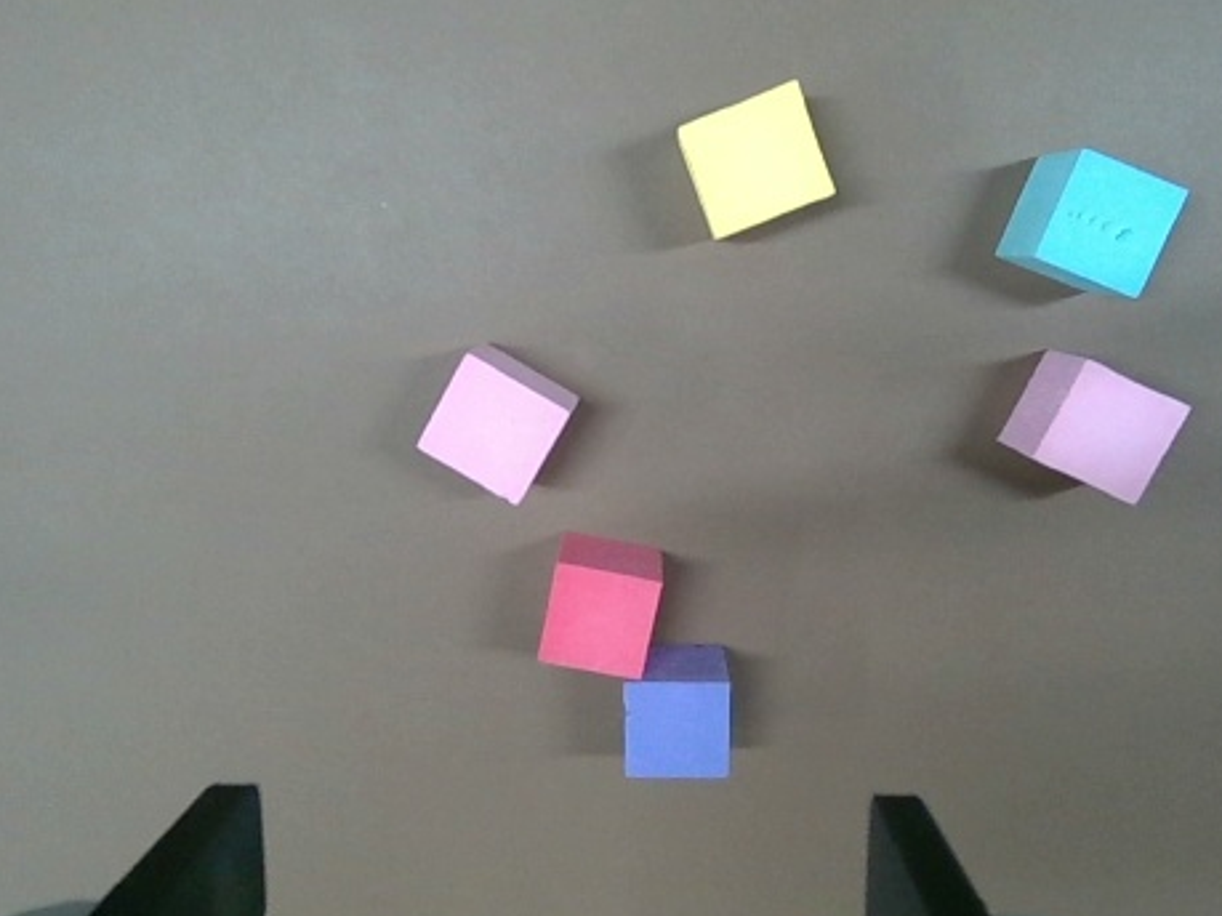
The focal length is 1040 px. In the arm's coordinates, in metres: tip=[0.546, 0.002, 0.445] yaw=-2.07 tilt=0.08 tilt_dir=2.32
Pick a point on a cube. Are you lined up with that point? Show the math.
Cube: pixel (757, 161)
Where the gripper would land: (633, 438)
Offset right in the picture: about 0.068 m
Offset up in the picture: about 0.150 m
Picture right, in the arm's axes = (cos(yaw), sin(yaw)) = (cos(-2.07), sin(-2.07)) = (-0.479, -0.878)
Picture up, in the arm's axes = (-sin(yaw), cos(yaw)) = (0.878, -0.479)
Move = offset right * picture right + offset up * picture up = 0.068 * (-0.479, -0.878) + 0.150 * (0.878, -0.479) = (0.099, -0.132) m
Target = tip + move = (0.546, 0.002) + (0.099, -0.132) = (0.645, -0.130) m
Distance to move = sqrt(0.099^2 + (-0.132)^2) = 0.165 m
Lined up (within 0.02 m)? 0.165 >= 0.02, so no
